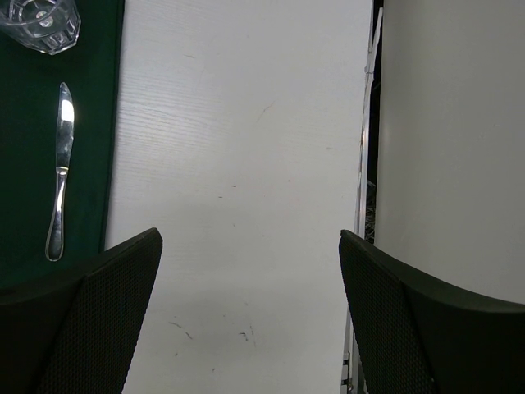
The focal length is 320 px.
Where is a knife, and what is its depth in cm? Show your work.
Location: (66, 111)
Opposite edges: (53, 260), (68, 88)
Size in pixels = √((68 − 53)² + (260 − 88)²) = 173 px
Physical size ≈ 18.5 cm
Depth = focal length × physical size / size in pixels = 320 × 18.5 / 173 = 34.2 cm
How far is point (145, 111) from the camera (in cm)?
36.8
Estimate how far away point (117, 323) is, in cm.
10.6
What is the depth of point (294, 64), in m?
0.422
